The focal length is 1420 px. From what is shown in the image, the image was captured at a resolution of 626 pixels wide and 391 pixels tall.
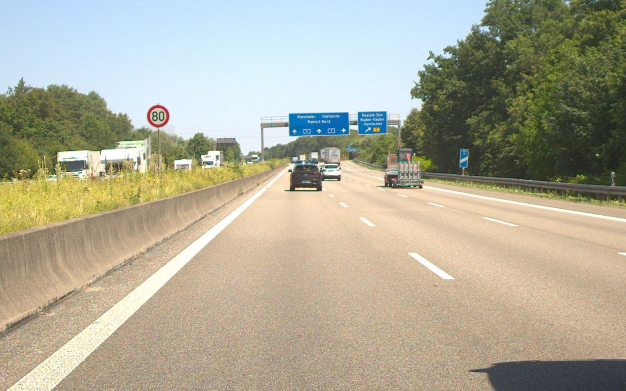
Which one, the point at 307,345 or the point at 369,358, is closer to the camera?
the point at 369,358

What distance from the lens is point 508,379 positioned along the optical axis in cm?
1063

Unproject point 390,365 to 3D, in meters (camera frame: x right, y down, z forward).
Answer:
(0.62, 1.34, 11.31)

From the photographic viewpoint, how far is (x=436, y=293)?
17937 mm

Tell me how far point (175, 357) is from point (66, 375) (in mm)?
1313

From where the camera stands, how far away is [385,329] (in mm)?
13743

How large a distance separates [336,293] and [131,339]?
534cm

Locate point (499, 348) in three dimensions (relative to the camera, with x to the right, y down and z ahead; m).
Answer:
(1.64, 1.34, 12.51)

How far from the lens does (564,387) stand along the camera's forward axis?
10157mm

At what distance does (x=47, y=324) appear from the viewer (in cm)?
1420

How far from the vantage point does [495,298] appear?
17264 mm

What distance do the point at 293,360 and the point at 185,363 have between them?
2.89ft

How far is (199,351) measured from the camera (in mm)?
12203

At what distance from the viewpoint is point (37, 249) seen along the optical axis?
1500 cm

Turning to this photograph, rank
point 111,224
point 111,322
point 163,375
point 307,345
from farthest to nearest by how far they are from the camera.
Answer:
point 111,224 → point 111,322 → point 307,345 → point 163,375

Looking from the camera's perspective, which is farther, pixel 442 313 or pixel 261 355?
pixel 442 313

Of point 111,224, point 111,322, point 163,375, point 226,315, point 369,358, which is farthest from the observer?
point 111,224

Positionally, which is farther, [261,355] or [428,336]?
[428,336]

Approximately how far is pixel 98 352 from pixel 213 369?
1.42m

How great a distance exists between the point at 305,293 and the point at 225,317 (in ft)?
9.88

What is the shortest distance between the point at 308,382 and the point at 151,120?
3603cm

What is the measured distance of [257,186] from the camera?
73.8 meters

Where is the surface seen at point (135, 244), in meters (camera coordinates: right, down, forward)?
(-2.94, 0.80, 23.48)
